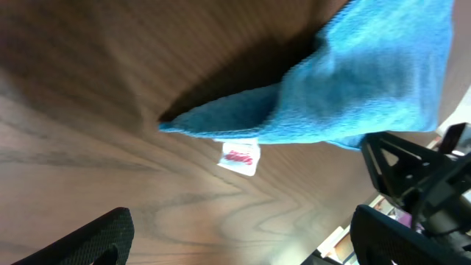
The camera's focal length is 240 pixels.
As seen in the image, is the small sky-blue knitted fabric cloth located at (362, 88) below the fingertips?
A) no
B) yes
A) no

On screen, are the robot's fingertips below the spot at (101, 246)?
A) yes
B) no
B) no

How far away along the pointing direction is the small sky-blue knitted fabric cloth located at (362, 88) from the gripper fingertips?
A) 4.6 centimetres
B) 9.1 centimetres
B) 9.1 centimetres

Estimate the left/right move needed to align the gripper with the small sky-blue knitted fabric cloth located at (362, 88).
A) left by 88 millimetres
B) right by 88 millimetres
B) right by 88 millimetres

